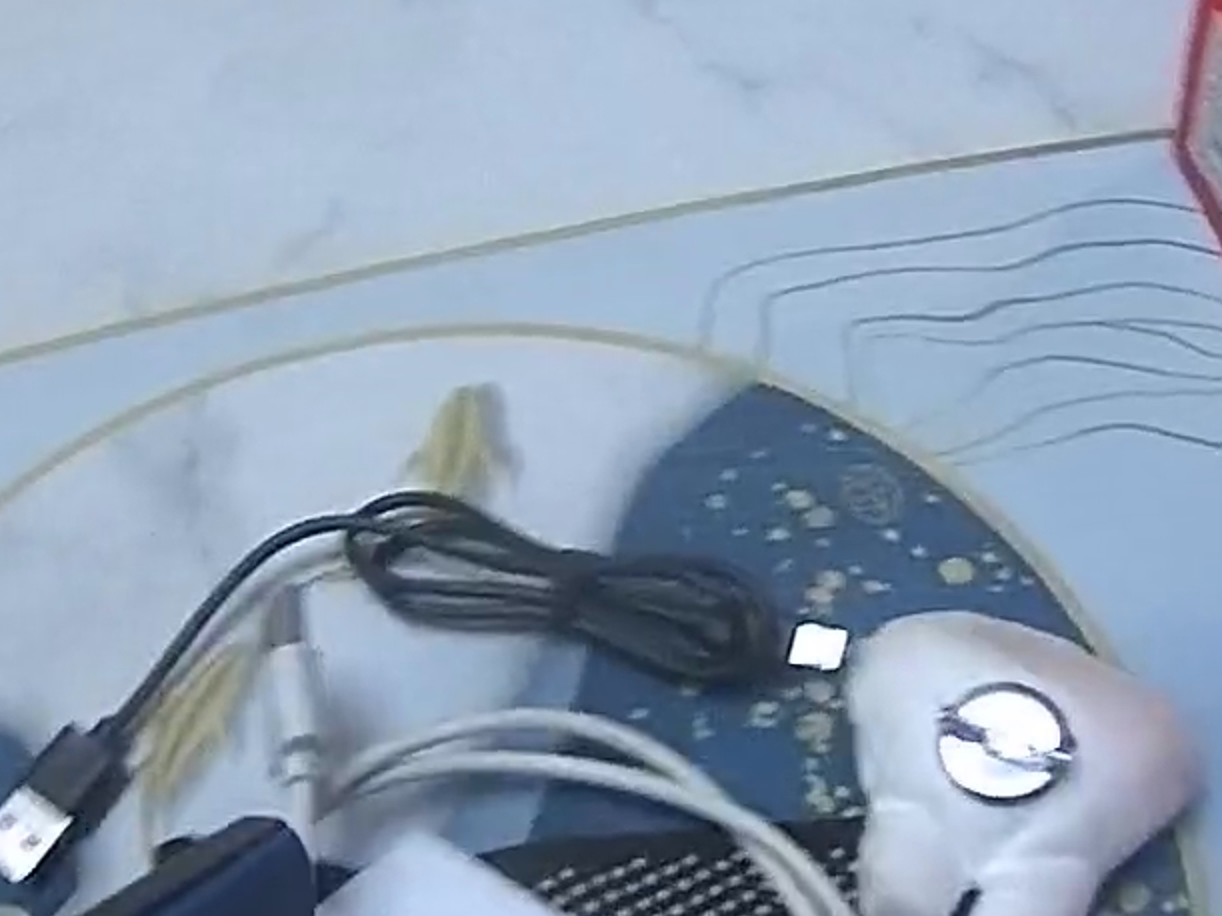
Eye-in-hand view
[request] camera fixed. does the metal disc move left or right to get centred horizontally?
[reply] Left
[request] From what you can see, is the metal disc too wide to fit between fingers opened to 34 millimetres?
[reply] No
